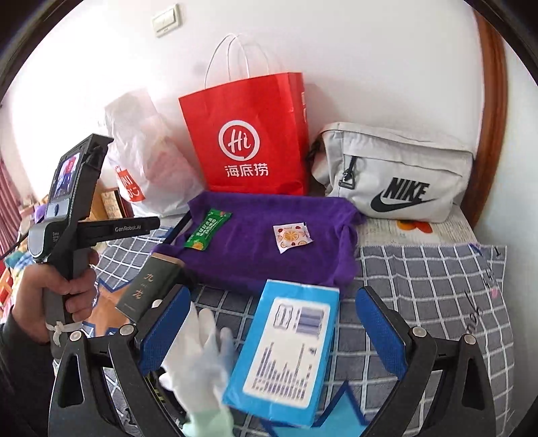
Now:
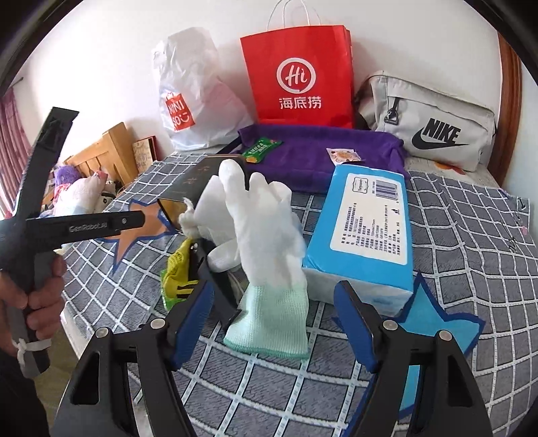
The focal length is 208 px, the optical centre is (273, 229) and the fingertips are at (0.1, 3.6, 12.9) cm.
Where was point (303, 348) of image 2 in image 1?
out of view
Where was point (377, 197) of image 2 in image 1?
[297, 333]
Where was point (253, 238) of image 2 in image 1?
[183, 385]
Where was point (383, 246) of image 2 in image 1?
[289, 392]
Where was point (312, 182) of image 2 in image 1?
[248, 290]
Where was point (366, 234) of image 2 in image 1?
[275, 379]
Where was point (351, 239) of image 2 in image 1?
[261, 384]
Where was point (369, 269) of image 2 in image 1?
[273, 411]
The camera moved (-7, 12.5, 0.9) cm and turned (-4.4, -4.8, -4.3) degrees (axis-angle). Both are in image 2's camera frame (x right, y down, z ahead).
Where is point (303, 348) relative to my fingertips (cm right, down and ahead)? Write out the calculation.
Match in image 1: out of view, so can't triangulate
Depth by eye ≈ 13.3 cm
Right of the camera ≈ 2.2 cm
Down from the camera ≈ 8.8 cm
Offset = (right, down, depth) - fingertips = (2.2, 8.8, 13.3) - (0.1, 3.6, 12.9) = (2.1, 5.2, 0.4) cm
If I closed now, would that point be between the fingertips? no
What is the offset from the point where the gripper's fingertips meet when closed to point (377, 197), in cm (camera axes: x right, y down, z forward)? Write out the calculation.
Match in image 1: (297, 333)
Lens distortion: too large to triangulate
Depth by eye ≈ 18.7 cm
Right of the camera ≈ 10.4 cm
Down from the camera ≈ -3.2 cm
Offset = (right, down, depth) - fingertips = (10.4, -3.2, 18.7) - (0.1, 3.6, 12.9) = (10.3, -6.8, 5.8) cm
If I closed now, would that point be between the fingertips? no
